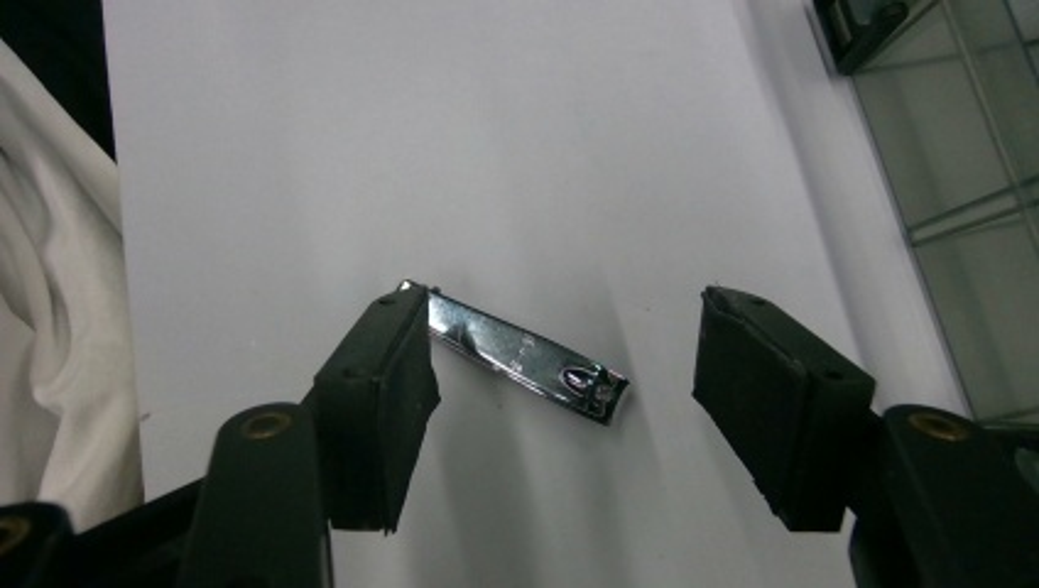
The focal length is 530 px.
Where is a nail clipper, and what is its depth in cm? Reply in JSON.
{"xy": [528, 356], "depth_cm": 11.7}
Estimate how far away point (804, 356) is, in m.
0.066
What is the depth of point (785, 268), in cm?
13.3
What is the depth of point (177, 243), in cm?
12.7
